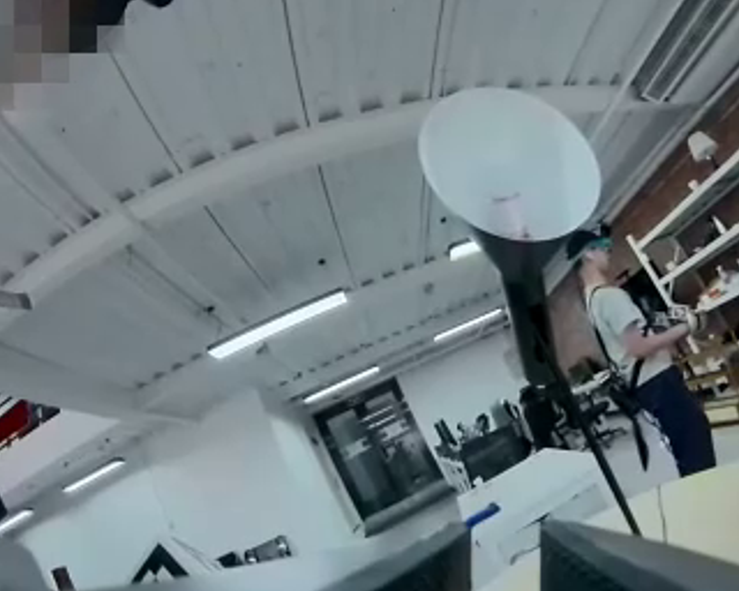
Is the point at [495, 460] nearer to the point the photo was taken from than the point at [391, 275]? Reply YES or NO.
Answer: YES
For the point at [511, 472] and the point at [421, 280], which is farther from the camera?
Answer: the point at [421, 280]
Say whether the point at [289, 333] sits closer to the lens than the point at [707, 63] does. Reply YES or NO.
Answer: NO
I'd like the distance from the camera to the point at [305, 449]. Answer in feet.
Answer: 16.0 feet
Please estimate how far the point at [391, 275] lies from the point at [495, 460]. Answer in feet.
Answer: 7.2 feet
